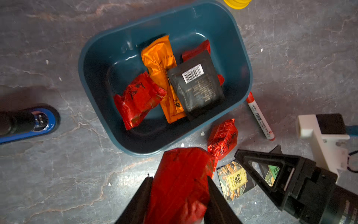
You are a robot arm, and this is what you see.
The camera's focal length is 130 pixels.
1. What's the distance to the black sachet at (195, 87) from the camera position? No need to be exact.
It's about 0.21 meters away.
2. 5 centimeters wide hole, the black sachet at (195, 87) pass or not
no
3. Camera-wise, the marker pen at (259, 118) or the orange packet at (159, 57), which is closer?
The orange packet.
